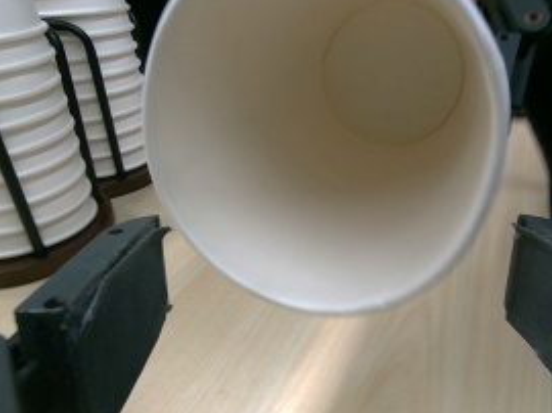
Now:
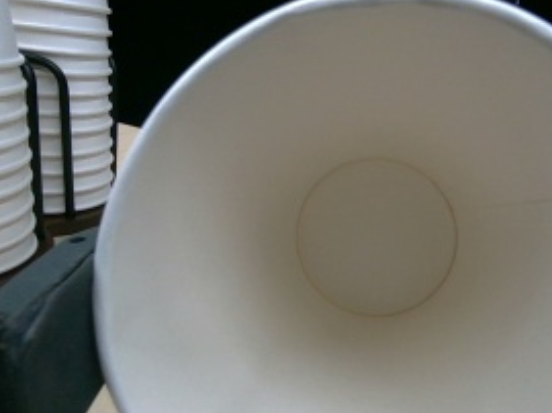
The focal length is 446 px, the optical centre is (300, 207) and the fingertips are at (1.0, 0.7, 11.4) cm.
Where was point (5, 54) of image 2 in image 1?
[28, 22]
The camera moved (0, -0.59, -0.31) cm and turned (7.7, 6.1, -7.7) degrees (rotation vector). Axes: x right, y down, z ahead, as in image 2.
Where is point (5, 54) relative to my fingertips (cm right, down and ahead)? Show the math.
Same point in image 1: (28, 22)
Lens distortion: small
Without the rotation = (28, 22) rotated by (-7.7, -6.1, 7.7) degrees = (0, 41)
Disparity in y = 41 - 54 = -13 px
Pixels from centre = 41 - 207 = -166 px
Depth = (focal length * move down - pixels from centre * move ahead) / disparity = (446 * (-0.59) - (-166) * (-0.31)) / (-13) = (-263.14 - 51.46) / (-13) = -314.6 / (-13) = 24.2 cm
Right of the camera: about -16.2 cm
Down from the camera: about -8.4 cm
Offset = (right, down, depth) - fingertips = (-16.2, -8.4, 24.2) - (1.0, 0.7, 11.4) = (-17.2, -9.1, 12.8) cm
Between the fingers? no
